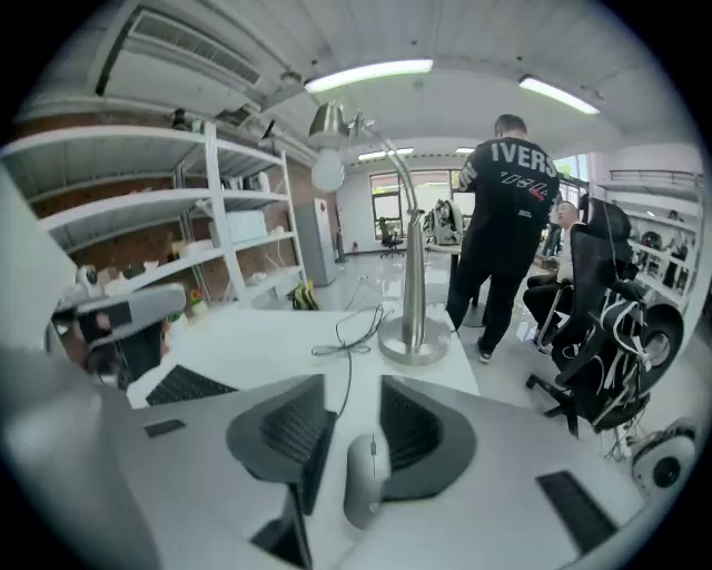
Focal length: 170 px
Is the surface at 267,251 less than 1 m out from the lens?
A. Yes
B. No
B
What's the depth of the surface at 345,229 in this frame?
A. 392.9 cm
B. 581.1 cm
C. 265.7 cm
B
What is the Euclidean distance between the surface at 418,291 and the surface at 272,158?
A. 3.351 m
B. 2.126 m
B
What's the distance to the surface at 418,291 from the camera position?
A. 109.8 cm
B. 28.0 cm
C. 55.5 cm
B
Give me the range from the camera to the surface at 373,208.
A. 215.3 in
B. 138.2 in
A
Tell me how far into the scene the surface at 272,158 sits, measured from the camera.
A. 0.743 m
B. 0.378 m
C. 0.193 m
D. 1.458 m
D
